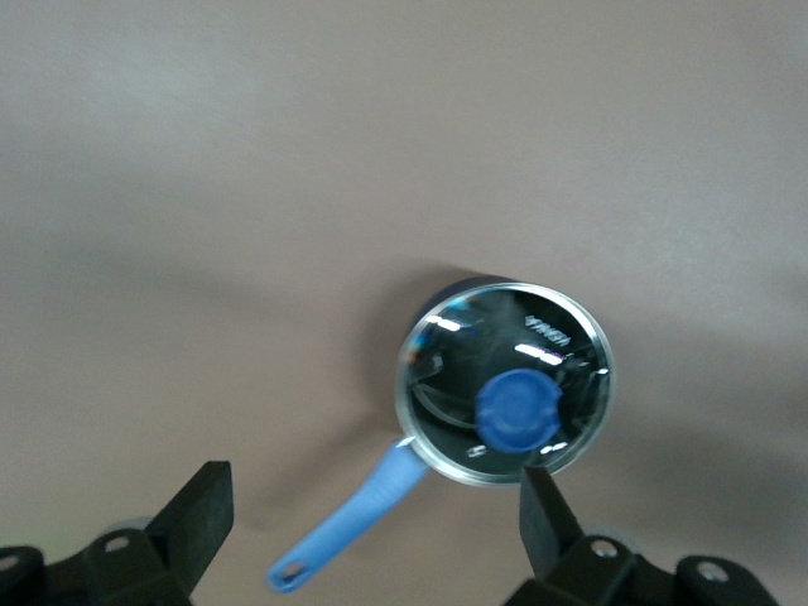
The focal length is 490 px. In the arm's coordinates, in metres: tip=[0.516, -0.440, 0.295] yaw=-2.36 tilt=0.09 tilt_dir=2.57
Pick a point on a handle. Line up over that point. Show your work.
Handle: at (354, 530)
Where the gripper would land: (391, 320)
Offset right in the picture ≈ -0.033 m
Offset up in the picture ≈ -0.156 m
Picture right, in the arm's axes = (cos(yaw), sin(yaw)) = (cos(-2.36), sin(-2.36)) = (-0.710, -0.704)
Picture up, in the arm's axes = (-sin(yaw), cos(yaw)) = (0.704, -0.710)
Move = offset right · picture right + offset up · picture up = -0.033 · (-0.710, -0.704) + (-0.156) · (0.704, -0.710) = (-0.086, 0.134) m
Target = tip + move = (0.516, -0.440) + (-0.086, 0.134) = (0.430, -0.306) m
Distance to move = √((-0.086)² + 0.134²) = 0.159 m
Lined up before the move (within 0.02 m)? 0.159 ≥ 0.02, so no
